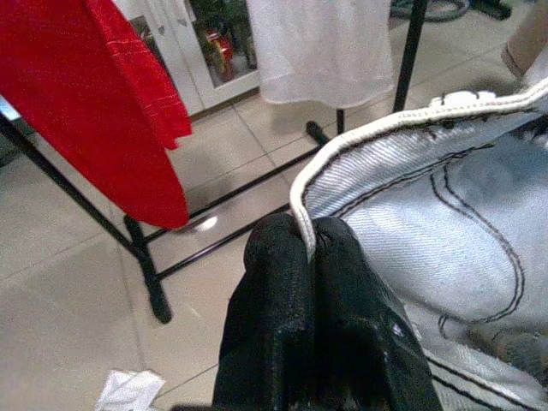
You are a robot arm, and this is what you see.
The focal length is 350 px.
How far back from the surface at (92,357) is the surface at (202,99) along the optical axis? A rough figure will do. 378 mm.
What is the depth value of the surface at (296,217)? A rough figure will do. 78 mm.
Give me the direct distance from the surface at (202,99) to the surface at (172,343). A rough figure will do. 815 mm.
